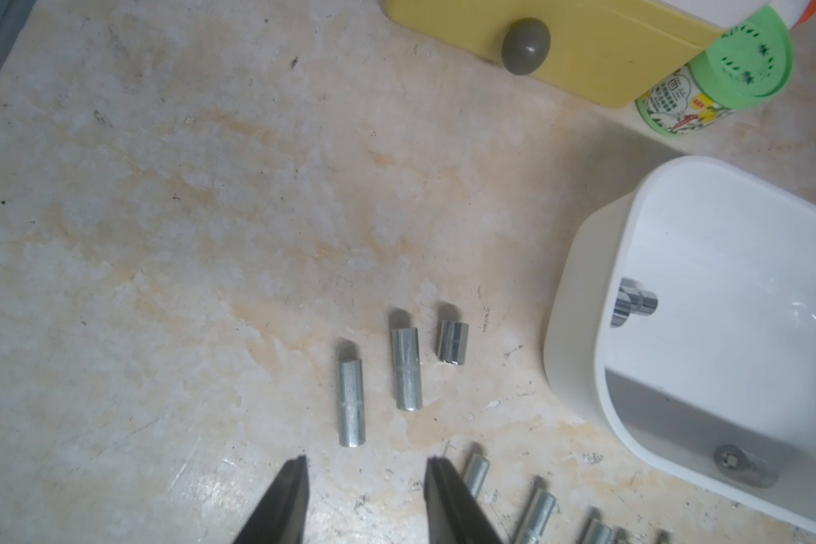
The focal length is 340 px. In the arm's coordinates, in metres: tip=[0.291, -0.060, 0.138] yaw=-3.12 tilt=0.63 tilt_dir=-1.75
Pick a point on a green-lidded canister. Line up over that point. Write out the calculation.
Green-lidded canister: pixel (738, 72)
Spot straight below the gripper: (349, 400)
Error right in the image ≈ 0.245 m
Error up in the image ≈ 0.191 m
Image right, in the arm's axes = (cos(yaw), sin(yaw)) = (cos(-3.12), sin(-3.12)) = (-1.000, -0.022)
Image up, in the arm's axes = (-sin(yaw), cos(yaw)) = (0.022, -1.000)
Move = error right × image right + error up × image up = 0.245 × (-1.000, -0.022) + 0.191 × (0.022, -1.000) = (-0.241, -0.196) m
Target = tip + move = (0.291, -0.060) + (-0.241, -0.196) = (0.050, -0.256) m
Length of the move = √((-0.241)² + (-0.196)²) = 0.311 m
Lined up already (within 0.02 m)? 0.311 ≥ 0.02, so no
